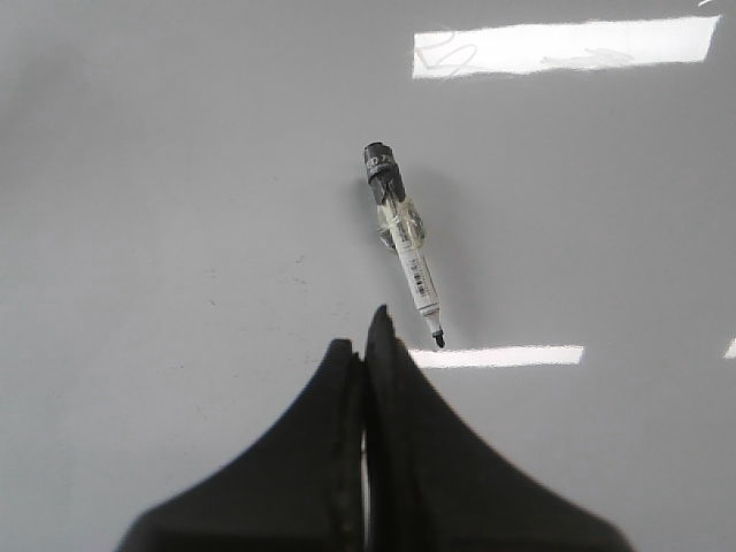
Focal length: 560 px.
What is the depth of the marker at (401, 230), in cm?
36.3
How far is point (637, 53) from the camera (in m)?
0.411
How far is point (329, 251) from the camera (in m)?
0.382
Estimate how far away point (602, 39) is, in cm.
41.4
